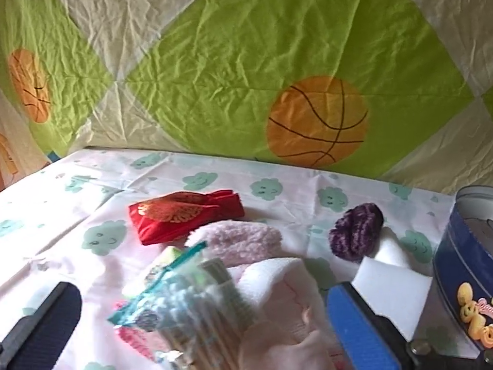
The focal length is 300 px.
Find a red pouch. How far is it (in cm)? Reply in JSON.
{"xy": [186, 215], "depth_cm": 29.1}
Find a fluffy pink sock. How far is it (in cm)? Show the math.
Location: (241, 242)
Edges: (234, 221), (240, 265)
Apparent size = √((240 - 234)² + (265 - 221)²) = 44 px
Real size ≈ 3.3 cm
Distance from the camera = focal length × real size / apparent size = 300 × 3.3 / 44 = 22.5 cm
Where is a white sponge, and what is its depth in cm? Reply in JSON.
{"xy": [392, 286], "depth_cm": 16.7}
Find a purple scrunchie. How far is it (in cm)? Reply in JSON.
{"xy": [355, 232], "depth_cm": 24.1}
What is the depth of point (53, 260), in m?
0.26
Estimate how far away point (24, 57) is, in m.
0.48
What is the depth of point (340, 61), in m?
0.33
